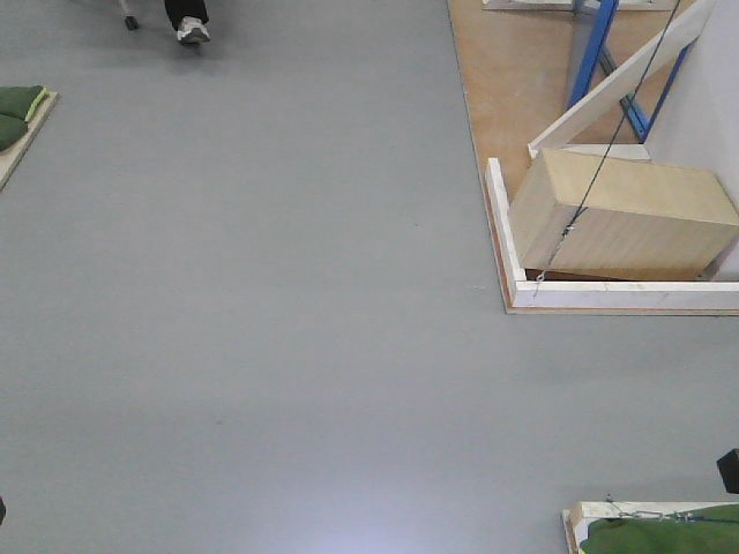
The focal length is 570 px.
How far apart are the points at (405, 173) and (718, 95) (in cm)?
92.1
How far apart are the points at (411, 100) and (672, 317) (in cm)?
121.2
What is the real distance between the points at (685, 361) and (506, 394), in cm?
48.9
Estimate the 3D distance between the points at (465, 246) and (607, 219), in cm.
42.0
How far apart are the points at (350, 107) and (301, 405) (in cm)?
123.3
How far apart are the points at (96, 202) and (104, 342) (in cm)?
61.2
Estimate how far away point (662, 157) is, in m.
1.79
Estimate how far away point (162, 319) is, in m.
1.58
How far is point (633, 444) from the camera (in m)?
1.33
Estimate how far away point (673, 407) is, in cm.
137.5
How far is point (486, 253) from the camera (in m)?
1.69
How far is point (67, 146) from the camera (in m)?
2.08
